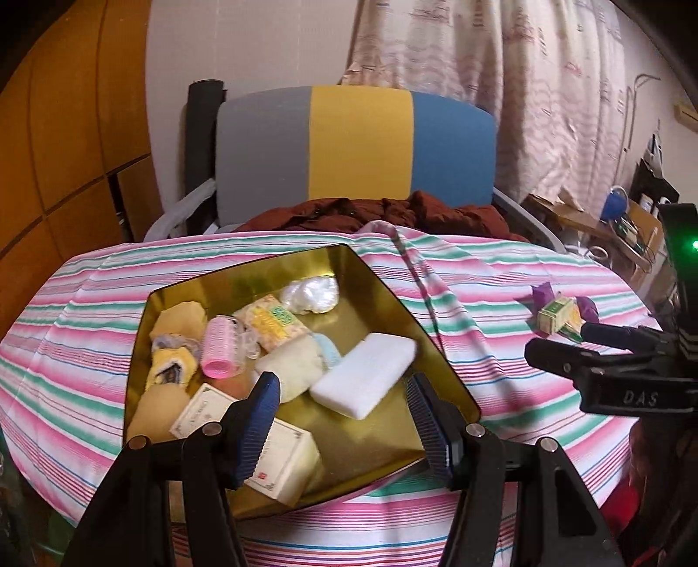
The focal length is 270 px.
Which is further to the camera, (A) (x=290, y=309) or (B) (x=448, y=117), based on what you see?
(B) (x=448, y=117)

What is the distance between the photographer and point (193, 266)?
410 millimetres

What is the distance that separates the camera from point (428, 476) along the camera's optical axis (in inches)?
7.09

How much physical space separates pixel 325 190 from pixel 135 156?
979 mm

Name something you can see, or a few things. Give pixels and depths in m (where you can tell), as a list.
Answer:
- white rectangular block [364,375]: 0.229 m
- pink hair roller [220,347]: 0.241 m
- gold tray [441,349]
- cream box [279,458]: 0.143 m
- rolled pale-yellow cloth [292,364]: 0.210 m
- patterned curtain [502,66]

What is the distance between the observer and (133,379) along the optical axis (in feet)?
0.61

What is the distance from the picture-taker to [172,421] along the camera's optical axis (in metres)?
0.16

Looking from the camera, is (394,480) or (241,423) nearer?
(241,423)

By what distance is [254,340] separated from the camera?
0.26 metres

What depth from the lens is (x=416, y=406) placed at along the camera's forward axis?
102 mm

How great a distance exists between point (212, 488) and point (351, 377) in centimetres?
18.4

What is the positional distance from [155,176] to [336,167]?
3.357 ft

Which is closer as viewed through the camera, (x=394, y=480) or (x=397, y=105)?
(x=394, y=480)

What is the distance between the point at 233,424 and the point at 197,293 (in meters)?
0.28

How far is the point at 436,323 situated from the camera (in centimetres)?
31.3

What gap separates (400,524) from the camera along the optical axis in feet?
0.50

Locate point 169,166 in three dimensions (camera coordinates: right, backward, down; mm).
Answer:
(-920, -1062, -734)

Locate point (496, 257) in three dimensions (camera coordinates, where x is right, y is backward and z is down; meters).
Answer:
(0.303, -0.463, -0.094)
